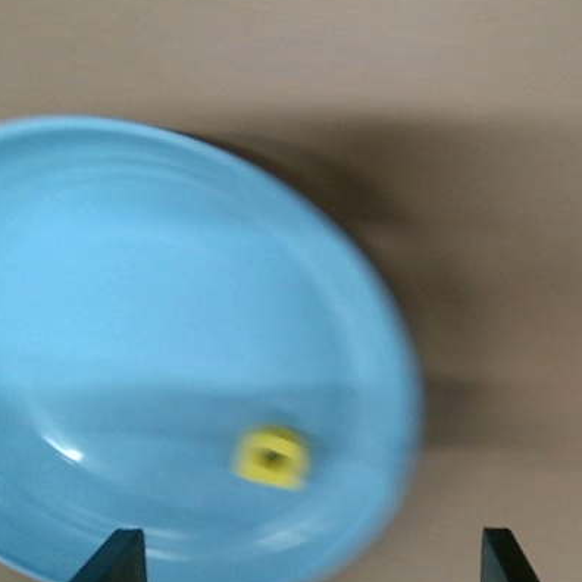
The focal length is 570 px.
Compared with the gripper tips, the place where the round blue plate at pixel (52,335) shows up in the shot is higher.
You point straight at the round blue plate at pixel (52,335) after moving 10.1 centimetres to the left and 5.4 centimetres up.
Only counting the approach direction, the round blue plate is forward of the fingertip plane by 5.1 centimetres.
